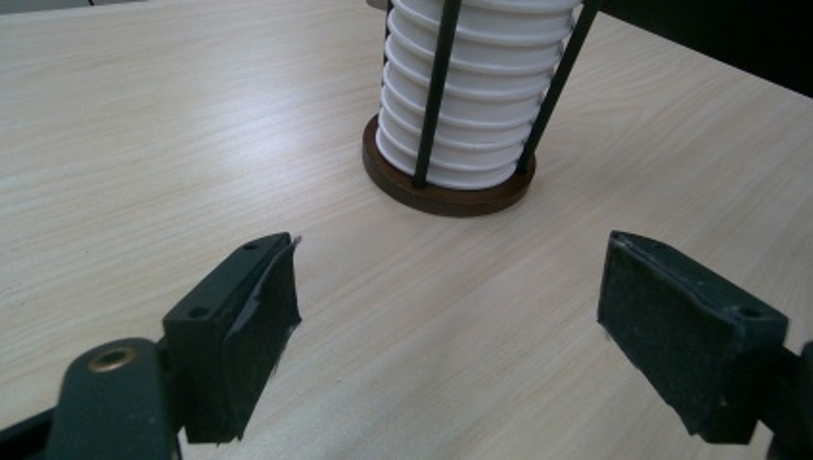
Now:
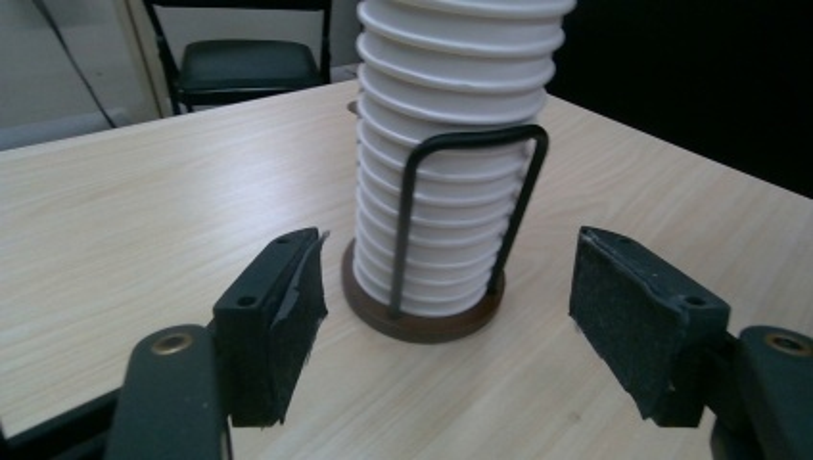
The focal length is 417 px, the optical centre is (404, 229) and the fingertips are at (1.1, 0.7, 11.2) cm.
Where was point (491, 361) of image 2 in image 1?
[520, 236]
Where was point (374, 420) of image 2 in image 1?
[397, 280]
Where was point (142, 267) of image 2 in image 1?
[151, 131]
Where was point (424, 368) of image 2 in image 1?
[449, 238]
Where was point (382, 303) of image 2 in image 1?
[407, 173]
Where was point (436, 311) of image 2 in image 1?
[463, 183]
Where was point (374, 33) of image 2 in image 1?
out of view
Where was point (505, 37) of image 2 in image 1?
out of view
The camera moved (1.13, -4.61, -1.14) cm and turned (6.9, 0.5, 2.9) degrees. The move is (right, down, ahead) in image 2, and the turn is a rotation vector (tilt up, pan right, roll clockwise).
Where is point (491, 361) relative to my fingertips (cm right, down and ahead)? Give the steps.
In image 1: (520, 236)
Lens distortion: small
With the camera's turn undone = (520, 236) rotated by (-6.9, -0.5, -2.9) degrees = (519, 281)
Parallax in y = 281 - 361 = -80 px
Pixels from centre = 281 - 229 = 52 px
Depth = (focal length * move down - pixels from centre * move ahead) / parallax = (417 * (-4.61) - 52 * (-1.14)) / (-80) = (-1922.37 - (-59.28)) / (-80) = -1863.09 / (-80) = 23.3 cm
Right of the camera = (x - centre x) * depth / focal length = (491 - 404) * 23.3 / 417 = 4.9 cm
Down from the camera = (y - centre y) * depth / focal length = (361 - 229) * 23.3 / 417 = 7.4 cm
Offset = (right, down, depth) - fingertips = (4.9, 7.4, 23.3) - (1.1, 0.7, 11.2) = (3.8, 6.7, 12.1) cm
Between the fingers? no
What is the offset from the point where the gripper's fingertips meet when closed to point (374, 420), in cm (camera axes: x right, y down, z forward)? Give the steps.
In image 1: (397, 280)
Lens distortion: small
With the camera's turn undone = (397, 280) rotated by (-6.9, -0.5, -2.9) degrees = (397, 332)
Parallax in y = 332 - 420 = -88 px
Pixels from centre = 332 - 229 = 103 px
Depth = (focal length * move down - pixels from centre * move ahead) / parallax = (417 * (-4.61) - 103 * (-1.14)) / (-88) = (-1922.37 - (-117.42)) / (-88) = -1804.95 / (-88) = 20.5 cm
Right of the camera = (x - centre x) * depth / focal length = (374 - 404) * 20.5 / 417 = -1.5 cm
Down from the camera = (y - centre y) * depth / focal length = (420 - 229) * 20.5 / 417 = 9.4 cm
Offset = (right, down, depth) - fingertips = (-1.5, 9.4, 20.5) - (1.1, 0.7, 11.2) = (-2.6, 8.7, 9.3) cm
Between the fingers? no
